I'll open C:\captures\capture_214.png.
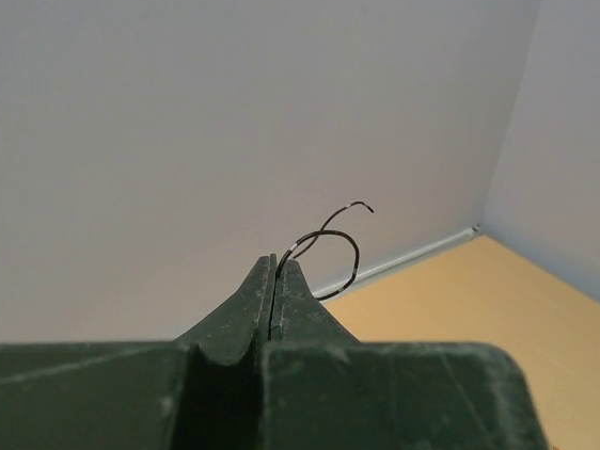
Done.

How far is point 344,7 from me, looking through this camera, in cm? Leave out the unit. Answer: 54.7
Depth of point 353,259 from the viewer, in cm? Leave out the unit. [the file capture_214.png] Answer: 82.2
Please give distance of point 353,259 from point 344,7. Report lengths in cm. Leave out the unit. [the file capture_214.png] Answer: 45.2
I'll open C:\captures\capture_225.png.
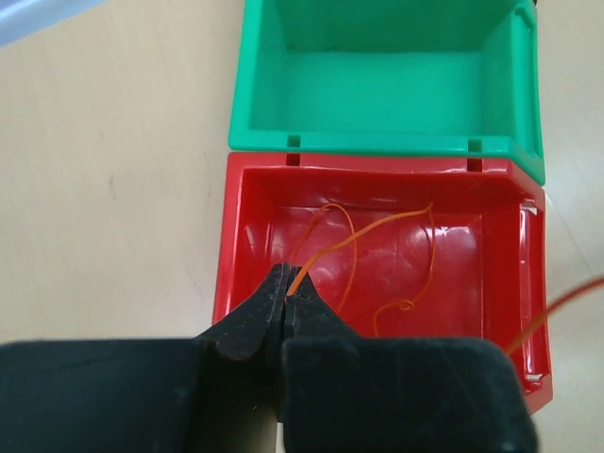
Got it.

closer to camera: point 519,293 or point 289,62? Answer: point 519,293
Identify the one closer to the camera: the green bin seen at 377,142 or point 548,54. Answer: green bin seen at 377,142
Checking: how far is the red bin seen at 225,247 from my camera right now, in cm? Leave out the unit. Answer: 18.4
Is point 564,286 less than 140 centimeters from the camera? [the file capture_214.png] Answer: yes
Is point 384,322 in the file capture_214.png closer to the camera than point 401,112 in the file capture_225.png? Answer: no
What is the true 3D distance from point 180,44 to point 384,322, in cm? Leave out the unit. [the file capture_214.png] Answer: 54.5
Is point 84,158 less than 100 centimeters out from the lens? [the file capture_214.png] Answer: yes
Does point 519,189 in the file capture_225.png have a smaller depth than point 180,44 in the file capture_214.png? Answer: yes
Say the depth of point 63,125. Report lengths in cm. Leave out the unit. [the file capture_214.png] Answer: 44.8
